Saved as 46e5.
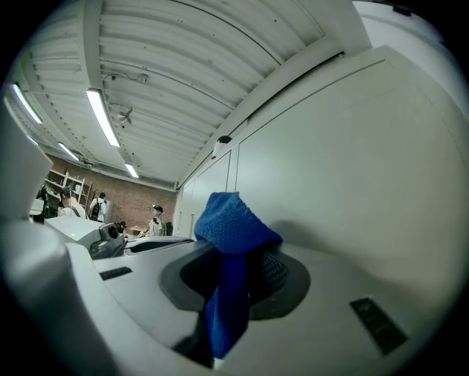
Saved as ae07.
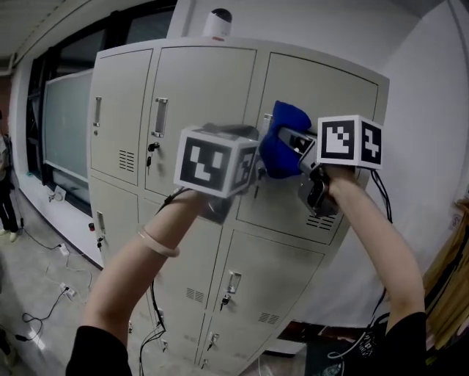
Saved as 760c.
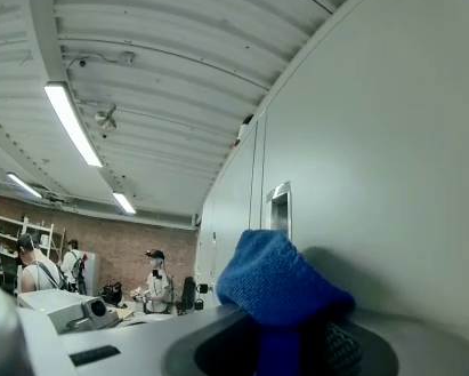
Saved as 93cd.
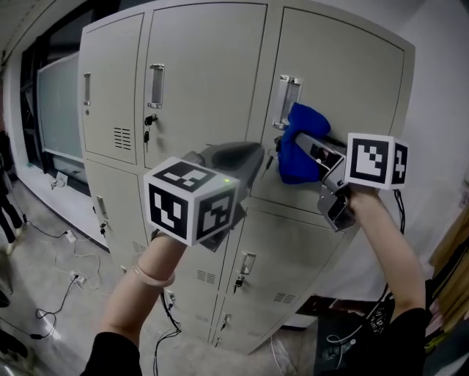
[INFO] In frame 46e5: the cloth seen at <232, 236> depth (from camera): 78 mm
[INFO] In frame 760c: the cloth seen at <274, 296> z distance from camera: 70 mm
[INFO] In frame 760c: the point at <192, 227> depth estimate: 5179 mm
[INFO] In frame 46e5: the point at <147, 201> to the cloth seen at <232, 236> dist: 5583 mm
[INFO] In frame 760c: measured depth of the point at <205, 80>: 1376 mm
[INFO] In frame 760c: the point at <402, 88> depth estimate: 58 mm
